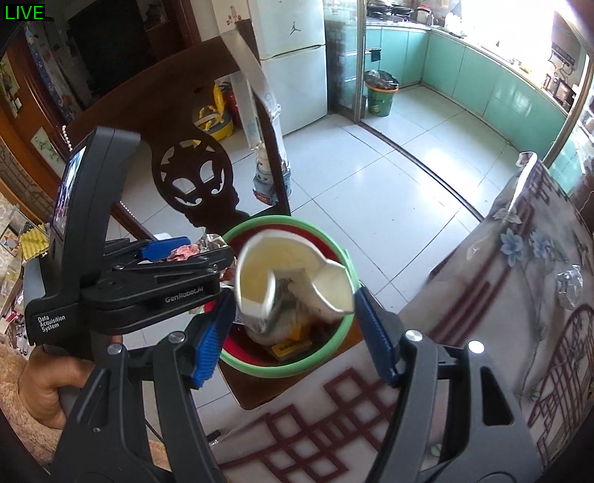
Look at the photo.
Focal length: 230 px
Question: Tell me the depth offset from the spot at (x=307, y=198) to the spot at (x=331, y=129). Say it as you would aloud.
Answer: thirty centimetres

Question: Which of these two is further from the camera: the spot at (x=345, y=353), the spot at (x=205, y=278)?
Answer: the spot at (x=345, y=353)

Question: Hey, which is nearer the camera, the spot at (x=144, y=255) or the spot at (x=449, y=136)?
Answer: the spot at (x=144, y=255)

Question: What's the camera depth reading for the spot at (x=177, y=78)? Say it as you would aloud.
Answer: twenty-nine centimetres

